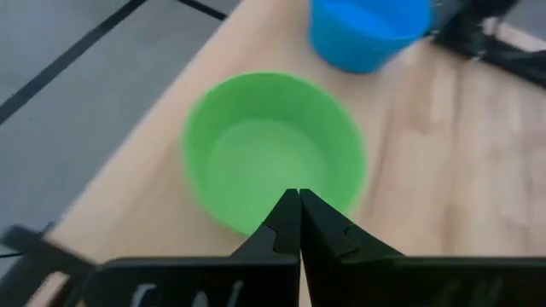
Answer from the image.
Prompt: For this image, determine the depth of the surface at column 1, row 225. Report lengths in cm. Use a full sentence.
Response: The surface at column 1, row 225 is at a depth of 100.0 centimeters.

Prompt: Between the surface at column 133, row 148 and the surface at column 332, row 223, what's the distance in cm? Use a full sentence.
Response: The distance from the surface at column 133, row 148 to the surface at column 332, row 223 is 18.7 centimeters.

Prompt: Distance from the surface at column 299, row 154 to the surface at column 1, row 225 in cm? Use a full sentence.
Response: The surface at column 1, row 225 and the surface at column 299, row 154 are 130.9 centimeters apart.

Prompt: Less than 41 centimeters between the lens and the surface at column 182, row 214? Yes or no?
Response: Yes

Prompt: Estimate how far the surface at column 182, row 214 lies from the surface at column 428, row 89 in the physical scene. Report lengths in cm. Use a full sentence.
Response: The direct distance between the surface at column 428, row 89 and the surface at column 182, row 214 works out to 52.1 centimeters.

Prompt: Order the surface at column 332, row 223 and the surface at column 133, row 148 by distance to the camera: which is closest? Use a full sentence.
Response: Comparing the surface at column 332, row 223 and the surface at column 133, row 148, the smaller distance from the camera belongs to the surface at column 332, row 223.

